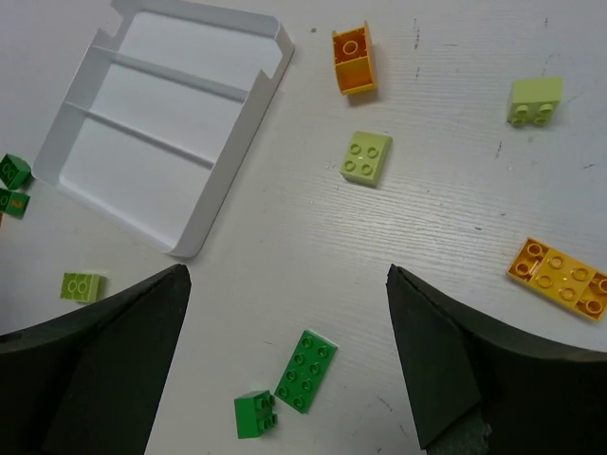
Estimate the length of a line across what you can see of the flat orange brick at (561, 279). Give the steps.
True span ≈ 3.3 cm
Opposite edges: (551, 300), (572, 258)
Span in pixels = √((572 − 551)² + (300 − 258)²) = 47 px
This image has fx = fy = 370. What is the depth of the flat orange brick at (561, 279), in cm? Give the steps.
Distance from the camera = focal length × true span ÷ span in pixels = 370 × 3.3 ÷ 47 = 26.0 cm
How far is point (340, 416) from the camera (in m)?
0.311
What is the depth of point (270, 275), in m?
0.359
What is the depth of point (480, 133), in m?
0.314
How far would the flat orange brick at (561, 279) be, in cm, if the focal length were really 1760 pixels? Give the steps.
Distance from the camera = focal length × true span ÷ span in pixels = 1760 × 3.3 ÷ 47 = 123.6 cm
